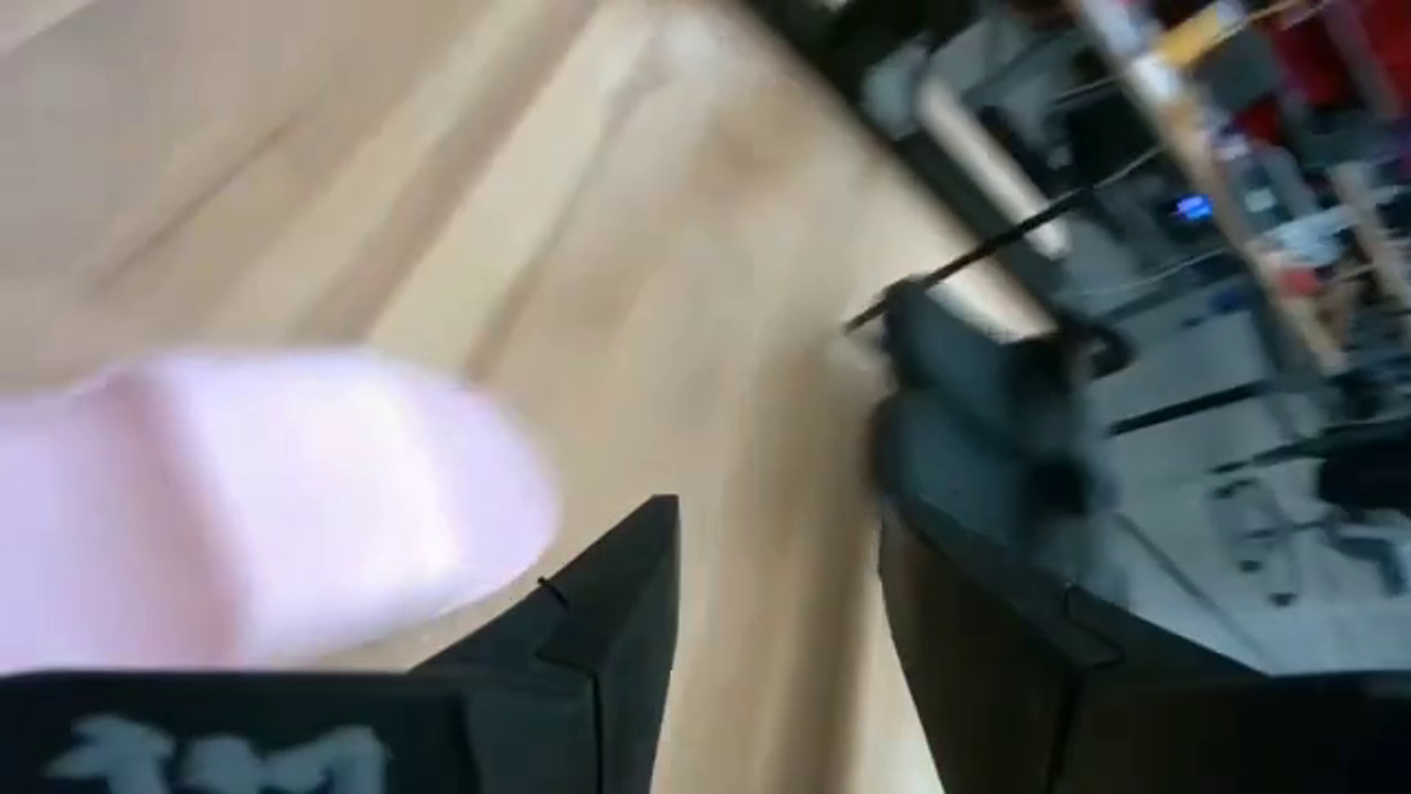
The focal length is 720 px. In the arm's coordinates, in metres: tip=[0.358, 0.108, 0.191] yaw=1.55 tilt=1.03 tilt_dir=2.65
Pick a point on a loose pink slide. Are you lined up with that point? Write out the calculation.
Loose pink slide: pixel (265, 497)
Where the gripper would land if lowered vertically: (391, 675)
Gap right in the picture ≈ -0.058 m
Gap up in the picture ≈ 0.034 m
Picture right, in the arm's axes = (cos(yaw), sin(yaw)) = (cos(1.55), sin(1.55)) = (0.021, 1.000)
Picture up, in the arm's axes = (-sin(yaw), cos(yaw)) = (-1.000, 0.021)
Move = gap right × picture right + gap up × picture up = -0.058 × (0.021, 1.000) + 0.034 × (-1.000, 0.021) = (-0.035, -0.057) m
New position = tip + move = (0.358, 0.108) + (-0.035, -0.057) = (0.323, 0.051) m
Distance to move = √((-0.035)² + (-0.057)²) = 0.067 m
Lined up (within 0.02 m)? 0.067 ≥ 0.02, so no
